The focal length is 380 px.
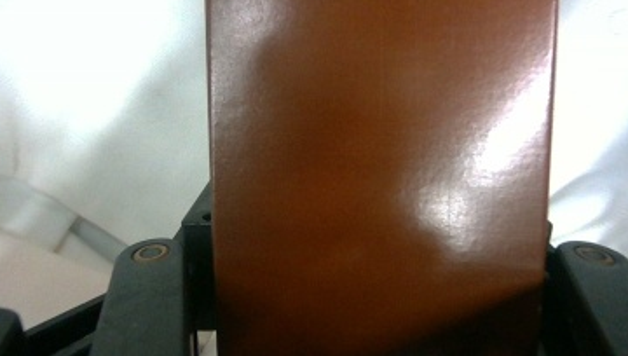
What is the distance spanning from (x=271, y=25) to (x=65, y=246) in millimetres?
150

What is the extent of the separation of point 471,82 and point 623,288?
1.71 inches

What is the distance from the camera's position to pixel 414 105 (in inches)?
2.58

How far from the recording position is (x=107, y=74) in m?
0.148

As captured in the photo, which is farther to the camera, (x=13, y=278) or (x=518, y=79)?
(x=13, y=278)

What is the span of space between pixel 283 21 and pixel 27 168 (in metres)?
0.143

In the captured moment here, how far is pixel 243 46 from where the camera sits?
65 mm

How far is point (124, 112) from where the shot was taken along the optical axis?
153mm

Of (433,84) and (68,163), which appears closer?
(433,84)

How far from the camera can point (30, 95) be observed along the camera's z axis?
14.5 cm

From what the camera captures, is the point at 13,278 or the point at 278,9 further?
the point at 13,278

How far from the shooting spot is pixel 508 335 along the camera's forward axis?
0.070 metres

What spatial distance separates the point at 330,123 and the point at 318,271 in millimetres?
27

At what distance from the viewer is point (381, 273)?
69mm

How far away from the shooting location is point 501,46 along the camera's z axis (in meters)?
0.064

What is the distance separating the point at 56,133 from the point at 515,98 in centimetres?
16.3

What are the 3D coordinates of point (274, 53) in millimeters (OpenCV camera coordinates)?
(-7, -22, 66)

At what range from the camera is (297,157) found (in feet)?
0.221

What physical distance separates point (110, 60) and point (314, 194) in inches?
4.82

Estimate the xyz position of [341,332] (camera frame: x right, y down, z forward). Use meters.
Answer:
(0.005, 0.029, 0.070)

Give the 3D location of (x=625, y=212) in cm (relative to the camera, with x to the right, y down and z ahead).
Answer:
(13.4, 1.5, 16.2)
